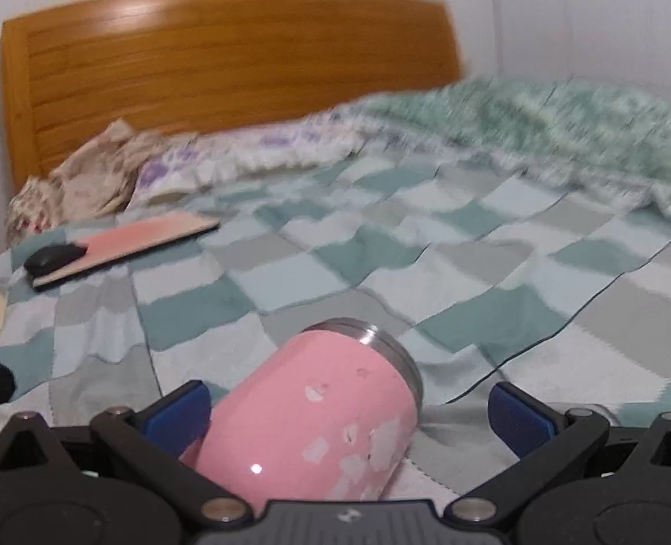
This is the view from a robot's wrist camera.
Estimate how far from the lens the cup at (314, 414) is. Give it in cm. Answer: 16.0cm
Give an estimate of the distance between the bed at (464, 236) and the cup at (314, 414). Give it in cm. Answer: 40.9cm
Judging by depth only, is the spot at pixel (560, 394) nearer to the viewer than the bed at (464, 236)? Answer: yes
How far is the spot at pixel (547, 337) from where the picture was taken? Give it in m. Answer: 0.294m
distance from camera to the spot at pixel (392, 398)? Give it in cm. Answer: 18.3cm
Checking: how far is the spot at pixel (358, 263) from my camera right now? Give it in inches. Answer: 18.3in
